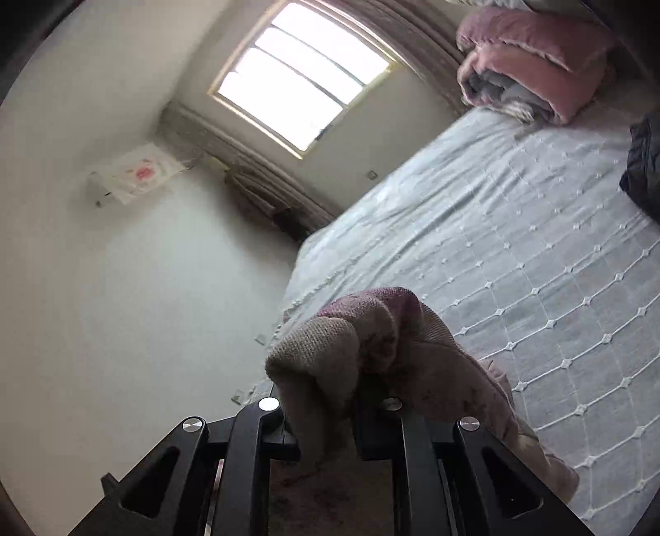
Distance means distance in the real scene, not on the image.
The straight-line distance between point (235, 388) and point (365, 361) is 175.6 centimeters.
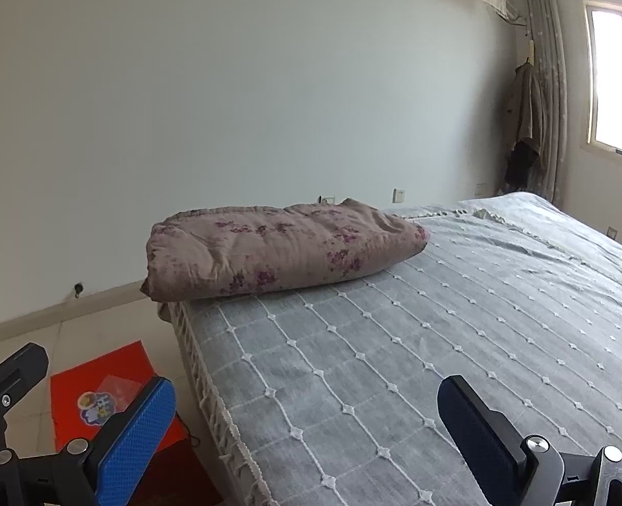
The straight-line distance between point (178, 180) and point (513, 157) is 235.2 centimeters.
